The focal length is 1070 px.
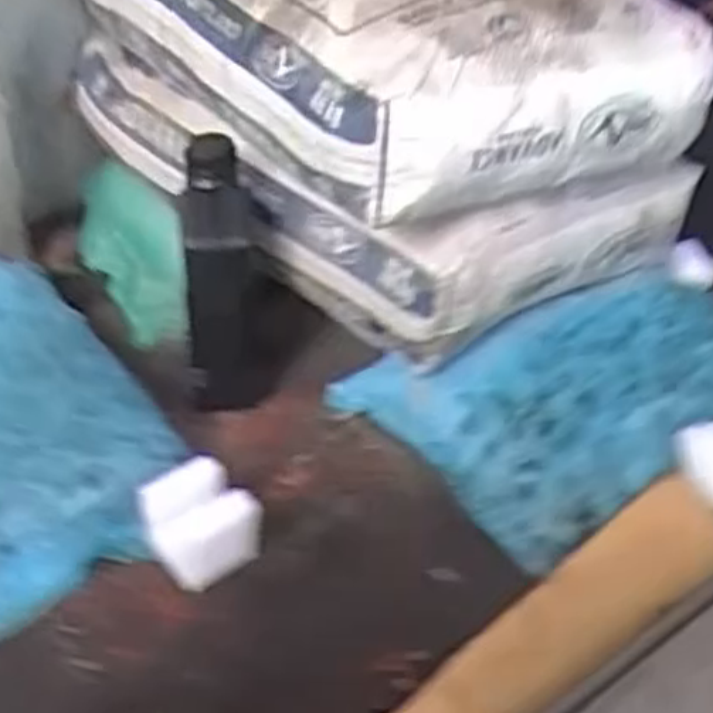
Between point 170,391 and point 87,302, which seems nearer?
point 170,391

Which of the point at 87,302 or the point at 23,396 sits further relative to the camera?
the point at 87,302

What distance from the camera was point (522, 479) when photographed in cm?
85.9

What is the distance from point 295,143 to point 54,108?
40.8cm

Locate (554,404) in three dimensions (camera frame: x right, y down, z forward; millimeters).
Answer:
(165, 40, 895)

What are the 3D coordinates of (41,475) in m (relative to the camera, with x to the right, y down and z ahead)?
(-0.247, 0.094, 0.833)

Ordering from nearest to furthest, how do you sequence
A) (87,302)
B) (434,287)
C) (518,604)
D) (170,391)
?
1. (518,604)
2. (434,287)
3. (170,391)
4. (87,302)

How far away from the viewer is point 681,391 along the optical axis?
91.9 centimetres

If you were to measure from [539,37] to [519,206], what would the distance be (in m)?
0.130

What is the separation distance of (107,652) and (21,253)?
0.494 meters

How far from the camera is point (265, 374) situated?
39.66 inches

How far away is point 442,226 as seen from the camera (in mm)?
886

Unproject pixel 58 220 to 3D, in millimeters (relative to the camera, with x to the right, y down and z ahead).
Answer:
(-315, -144, 1137)

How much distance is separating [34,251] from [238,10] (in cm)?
40.1

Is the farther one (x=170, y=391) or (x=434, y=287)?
(x=170, y=391)

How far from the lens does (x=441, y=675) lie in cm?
70.9

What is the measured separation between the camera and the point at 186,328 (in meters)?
1.072

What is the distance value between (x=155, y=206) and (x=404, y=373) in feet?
1.136

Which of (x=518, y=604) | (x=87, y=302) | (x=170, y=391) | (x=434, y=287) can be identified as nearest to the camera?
(x=518, y=604)

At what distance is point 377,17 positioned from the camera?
0.826m

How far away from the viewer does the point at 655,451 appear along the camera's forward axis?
0.881 meters

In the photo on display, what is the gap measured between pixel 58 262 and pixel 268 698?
572 millimetres

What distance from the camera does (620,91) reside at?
2.742ft
